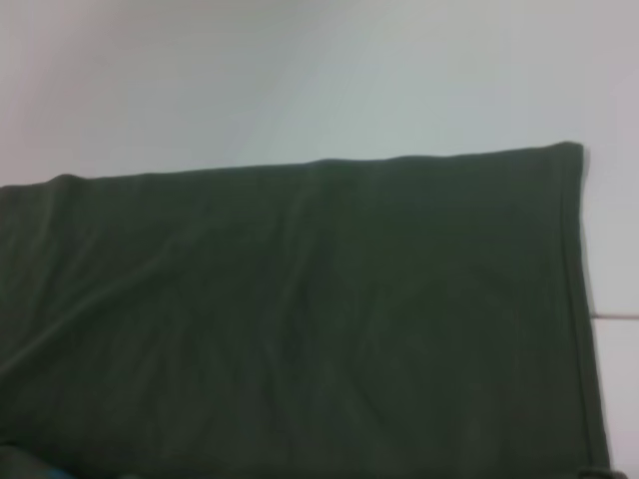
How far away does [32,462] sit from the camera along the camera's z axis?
32.5 cm

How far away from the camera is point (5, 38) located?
792 mm

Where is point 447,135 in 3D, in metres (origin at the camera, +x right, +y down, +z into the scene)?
(0.086, -0.075, 0.427)

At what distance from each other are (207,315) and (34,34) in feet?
1.922

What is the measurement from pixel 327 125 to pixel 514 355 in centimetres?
24.4

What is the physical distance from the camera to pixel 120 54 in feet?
2.162

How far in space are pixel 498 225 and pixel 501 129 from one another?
9.3 centimetres

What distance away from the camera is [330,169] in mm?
431

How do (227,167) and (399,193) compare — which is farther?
(227,167)

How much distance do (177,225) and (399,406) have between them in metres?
0.217

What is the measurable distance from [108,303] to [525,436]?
26.6 centimetres

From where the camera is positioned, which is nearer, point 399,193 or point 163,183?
point 399,193

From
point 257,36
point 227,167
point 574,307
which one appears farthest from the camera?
point 257,36

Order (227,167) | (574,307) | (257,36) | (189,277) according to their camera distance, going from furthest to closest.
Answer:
(257,36), (227,167), (189,277), (574,307)

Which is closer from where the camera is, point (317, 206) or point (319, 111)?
point (317, 206)

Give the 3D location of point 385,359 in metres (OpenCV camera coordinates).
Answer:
(0.031, 0.062, 0.316)

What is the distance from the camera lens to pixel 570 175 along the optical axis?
37.0cm

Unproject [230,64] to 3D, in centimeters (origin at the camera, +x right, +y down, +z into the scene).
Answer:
(-9.2, -16.9, 58.0)

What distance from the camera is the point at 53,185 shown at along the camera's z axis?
511 millimetres

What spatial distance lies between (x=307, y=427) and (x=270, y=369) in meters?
0.042

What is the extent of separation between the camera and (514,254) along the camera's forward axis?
1.115ft

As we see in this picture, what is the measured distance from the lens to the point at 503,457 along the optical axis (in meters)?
0.268

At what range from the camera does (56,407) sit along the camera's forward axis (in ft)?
1.148
